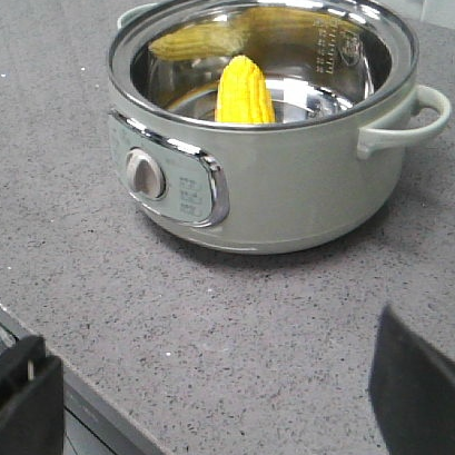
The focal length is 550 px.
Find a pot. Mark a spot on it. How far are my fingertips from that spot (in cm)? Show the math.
Where the fingertips would meet: at (216, 371), depth ≈ 11.7 cm
Pot: at (295, 189), depth ≈ 37.5 cm
Ahead = object depth − fingertip depth = 37.5 − 11.7 = 25.8 cm
Right of the fingertips ≈ 6.1 cm
Down from the fingertips ≈ -5.3 cm
Total distance = √(ahead² + right² + down²) = √(25.8² + 6.1² + (-5.3)²) = 27.0 cm
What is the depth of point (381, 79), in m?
0.43
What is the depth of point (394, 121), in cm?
37.3
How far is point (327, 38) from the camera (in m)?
0.49
